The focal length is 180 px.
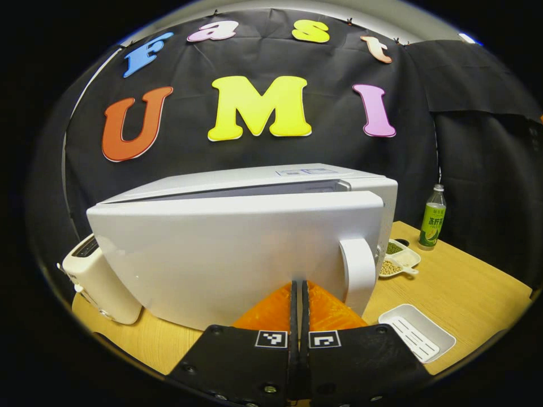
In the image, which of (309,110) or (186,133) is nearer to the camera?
(186,133)

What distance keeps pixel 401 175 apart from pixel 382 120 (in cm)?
27.5

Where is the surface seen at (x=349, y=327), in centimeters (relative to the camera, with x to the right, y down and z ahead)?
(3.7, 7.4, 6.7)

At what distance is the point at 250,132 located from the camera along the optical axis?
0.535 metres

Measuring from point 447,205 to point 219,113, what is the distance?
3.540 feet

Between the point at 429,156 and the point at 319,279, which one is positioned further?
the point at 429,156

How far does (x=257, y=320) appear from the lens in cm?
8.3

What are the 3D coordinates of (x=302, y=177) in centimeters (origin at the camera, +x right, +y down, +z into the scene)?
(3.4, -3.3, 19.6)

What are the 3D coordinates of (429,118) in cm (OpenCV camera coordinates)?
(71.9, -48.3, 51.9)

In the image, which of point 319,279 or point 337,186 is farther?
point 337,186

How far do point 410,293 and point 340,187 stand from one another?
288 mm

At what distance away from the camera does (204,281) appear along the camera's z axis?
13.9 centimetres

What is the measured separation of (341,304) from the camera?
92 mm

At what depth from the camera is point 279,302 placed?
10.6 centimetres

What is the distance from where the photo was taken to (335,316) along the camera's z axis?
79 mm

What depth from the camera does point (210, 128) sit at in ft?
1.655

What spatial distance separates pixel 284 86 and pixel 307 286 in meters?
0.667

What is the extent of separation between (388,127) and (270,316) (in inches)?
31.28

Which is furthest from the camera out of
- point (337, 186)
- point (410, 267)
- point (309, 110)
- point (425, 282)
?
point (309, 110)

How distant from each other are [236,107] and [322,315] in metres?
0.618

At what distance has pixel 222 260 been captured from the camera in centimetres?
13.2

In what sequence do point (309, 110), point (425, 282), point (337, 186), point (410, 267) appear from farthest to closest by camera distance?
point (309, 110)
point (410, 267)
point (425, 282)
point (337, 186)

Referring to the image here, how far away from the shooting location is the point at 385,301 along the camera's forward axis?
0.760 feet
